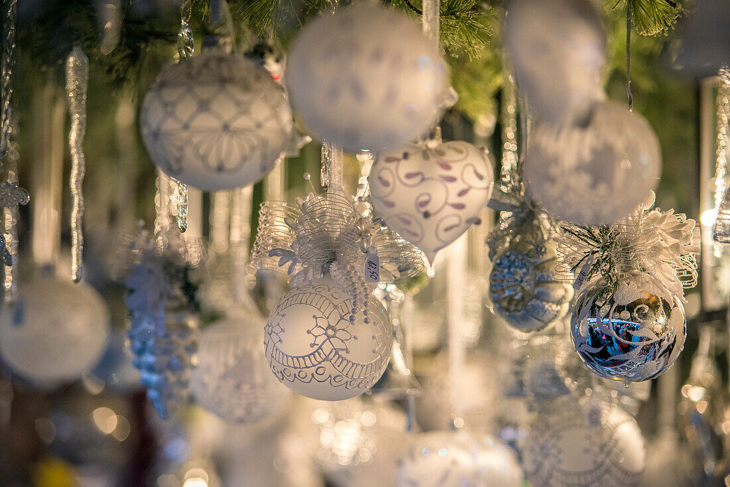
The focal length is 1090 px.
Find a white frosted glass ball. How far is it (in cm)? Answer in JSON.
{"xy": [216, 122], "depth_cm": 61.4}
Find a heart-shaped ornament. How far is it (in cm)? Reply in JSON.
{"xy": [432, 191], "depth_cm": 63.3}
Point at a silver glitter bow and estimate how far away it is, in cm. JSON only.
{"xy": [330, 238], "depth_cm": 69.0}
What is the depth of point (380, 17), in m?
0.574
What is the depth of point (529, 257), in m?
0.760
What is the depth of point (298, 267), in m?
0.699
